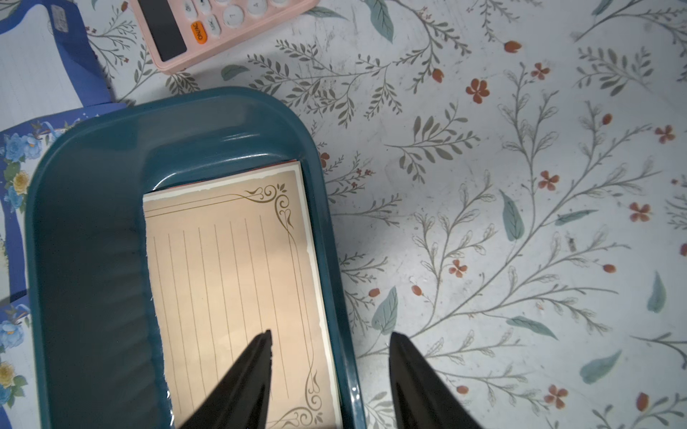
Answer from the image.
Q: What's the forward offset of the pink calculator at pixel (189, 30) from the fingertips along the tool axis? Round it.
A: About 16 centimetres
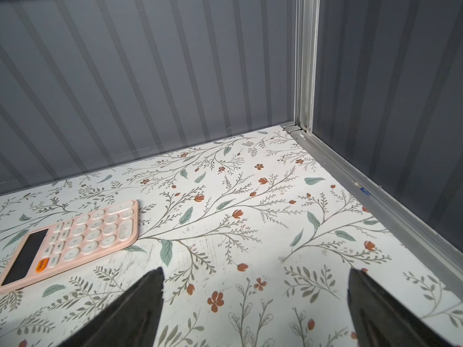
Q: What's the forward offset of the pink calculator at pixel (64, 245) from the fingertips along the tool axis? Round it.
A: About 12 centimetres
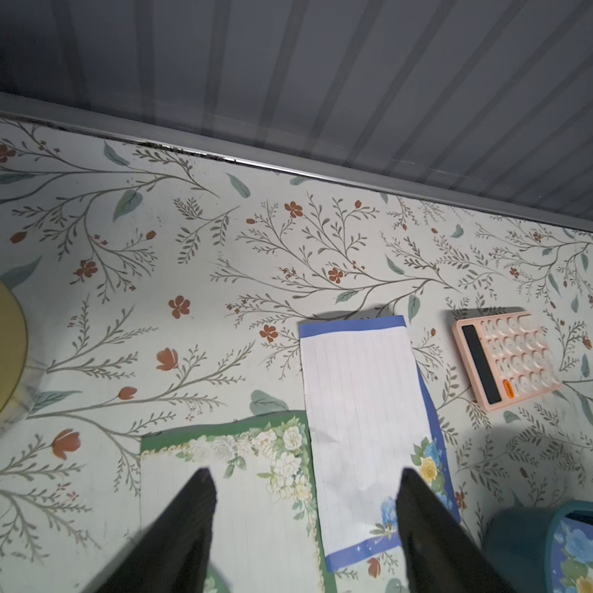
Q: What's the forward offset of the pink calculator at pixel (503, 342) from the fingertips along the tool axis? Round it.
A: About 23 centimetres
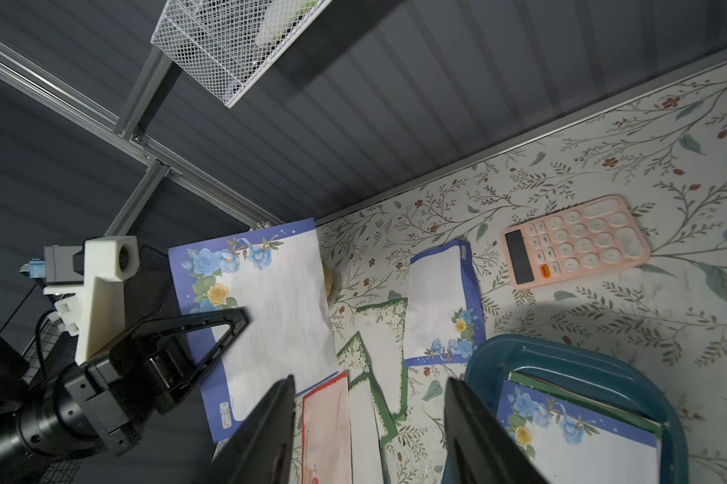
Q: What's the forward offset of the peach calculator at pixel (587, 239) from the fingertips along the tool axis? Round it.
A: About 24 centimetres
